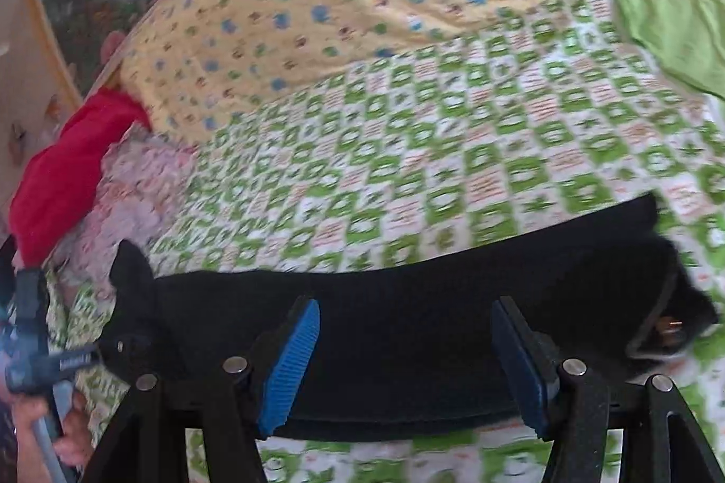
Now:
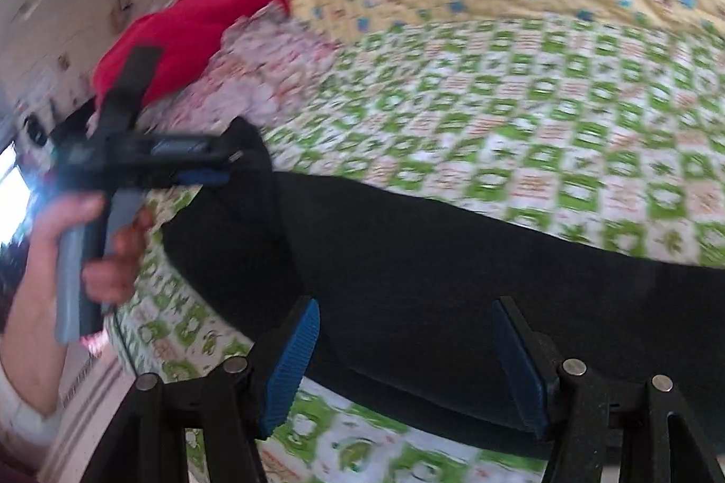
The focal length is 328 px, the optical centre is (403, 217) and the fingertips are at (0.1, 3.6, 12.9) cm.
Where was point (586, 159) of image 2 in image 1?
[376, 193]
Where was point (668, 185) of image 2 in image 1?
[449, 188]
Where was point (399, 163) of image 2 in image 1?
[240, 246]
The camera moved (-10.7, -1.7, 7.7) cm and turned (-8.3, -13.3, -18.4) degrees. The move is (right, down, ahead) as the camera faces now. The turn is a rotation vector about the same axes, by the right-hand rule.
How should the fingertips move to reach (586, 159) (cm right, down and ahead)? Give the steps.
Same point in image 1: (376, 193)
Lens distortion: too large to triangulate
Depth by eye: about 28.3 cm
Right of the camera: about 18.0 cm
Down from the camera: about -5.7 cm
From the fingertips = (right, down, depth) - fingertips = (18.0, -5.7, 28.3) - (0.1, 3.6, 12.9) = (17.9, -9.3, 15.4) cm
Would the fingertips close on that exact spot? no
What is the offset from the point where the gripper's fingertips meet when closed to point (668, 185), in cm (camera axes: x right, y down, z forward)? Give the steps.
Same point in image 1: (449, 188)
Lens distortion: too large to triangulate
Depth by eye: about 22.0 cm
Right of the camera: about 23.7 cm
Down from the camera: about -2.9 cm
From the fingertips = (right, down, depth) - fingertips = (23.7, -2.9, 22.0) - (0.1, 3.6, 12.9) = (23.6, -6.5, 9.1) cm
Would the fingertips close on that exact spot? no
